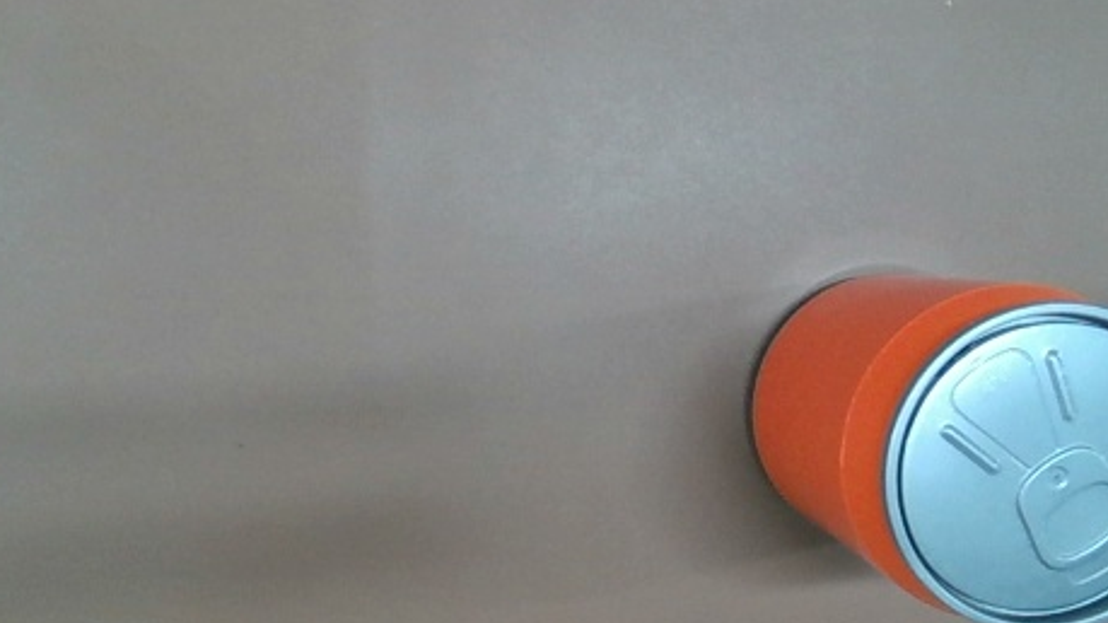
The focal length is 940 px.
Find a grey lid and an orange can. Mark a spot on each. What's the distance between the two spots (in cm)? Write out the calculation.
Grey lid: pixel (1053, 440), depth: about 45.8 cm
Orange can: pixel (1005, 440), depth: about 45.8 cm
Gap across the image: about 2.4 cm
Depth gap = 45.8 - 45.8 = 0.0 cm
Distance = sqrt(gap across the image^2 + depth gap^2) = sqrt(2.4^2 + 0.0^2) = 2.4 cm
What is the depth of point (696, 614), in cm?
67.0
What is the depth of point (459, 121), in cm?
62.2
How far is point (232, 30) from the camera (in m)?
0.610
